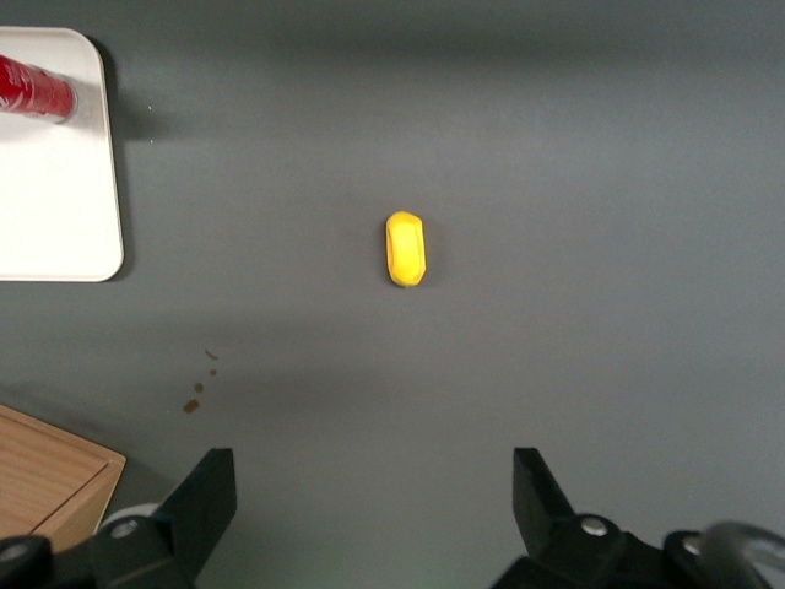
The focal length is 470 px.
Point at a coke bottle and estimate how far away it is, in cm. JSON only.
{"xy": [34, 88], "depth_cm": 45.2}
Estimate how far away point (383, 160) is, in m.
0.534
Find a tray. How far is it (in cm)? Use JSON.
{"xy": [61, 207], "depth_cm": 53.3}
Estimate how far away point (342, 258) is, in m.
0.555
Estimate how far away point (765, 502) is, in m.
0.639
